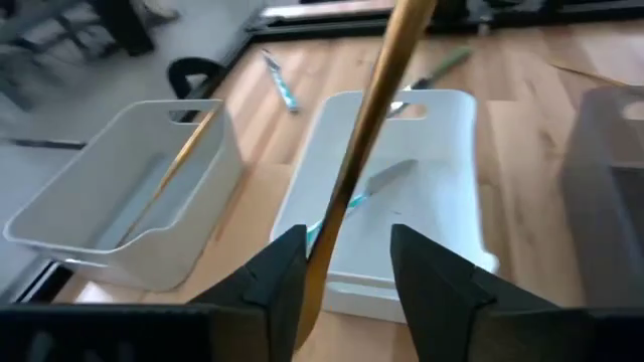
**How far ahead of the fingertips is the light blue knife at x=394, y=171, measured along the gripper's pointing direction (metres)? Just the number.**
0.236

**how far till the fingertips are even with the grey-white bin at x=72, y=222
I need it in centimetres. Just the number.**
19.1

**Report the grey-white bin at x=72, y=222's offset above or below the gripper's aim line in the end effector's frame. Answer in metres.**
0.090 down

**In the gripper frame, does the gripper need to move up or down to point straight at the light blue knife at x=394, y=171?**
down

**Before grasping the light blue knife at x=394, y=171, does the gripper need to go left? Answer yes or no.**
no

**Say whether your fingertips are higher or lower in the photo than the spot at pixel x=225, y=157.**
lower

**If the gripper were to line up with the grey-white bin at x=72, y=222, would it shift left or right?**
left

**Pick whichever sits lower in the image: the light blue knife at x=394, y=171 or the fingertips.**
the fingertips

